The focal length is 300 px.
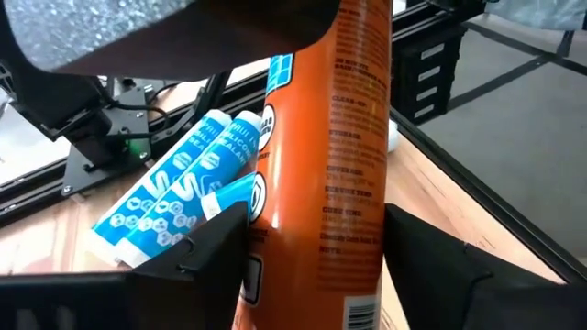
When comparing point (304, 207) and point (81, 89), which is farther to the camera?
point (81, 89)

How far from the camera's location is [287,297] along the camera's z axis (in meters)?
0.083

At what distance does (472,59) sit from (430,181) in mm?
1827

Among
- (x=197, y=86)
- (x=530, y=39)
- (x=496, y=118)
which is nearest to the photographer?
(x=197, y=86)

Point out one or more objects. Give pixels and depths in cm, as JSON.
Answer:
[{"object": "orange sealant tube", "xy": [330, 156], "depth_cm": 8.8}]

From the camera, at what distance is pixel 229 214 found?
0.094 meters

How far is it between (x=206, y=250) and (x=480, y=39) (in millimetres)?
2308

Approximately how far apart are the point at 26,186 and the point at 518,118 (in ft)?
5.794

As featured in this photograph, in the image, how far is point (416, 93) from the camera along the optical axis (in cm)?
53.9

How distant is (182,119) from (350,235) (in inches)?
15.50

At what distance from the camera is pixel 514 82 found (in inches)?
61.45

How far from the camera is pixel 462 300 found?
6.2cm

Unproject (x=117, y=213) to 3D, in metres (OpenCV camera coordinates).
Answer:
(-0.190, 0.049, 0.315)

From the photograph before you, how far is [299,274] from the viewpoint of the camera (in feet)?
0.272

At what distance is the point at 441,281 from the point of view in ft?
0.225

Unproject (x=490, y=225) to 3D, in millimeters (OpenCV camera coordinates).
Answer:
(178, 53, 269)

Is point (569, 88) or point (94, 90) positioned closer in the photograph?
point (94, 90)

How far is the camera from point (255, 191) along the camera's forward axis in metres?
0.097
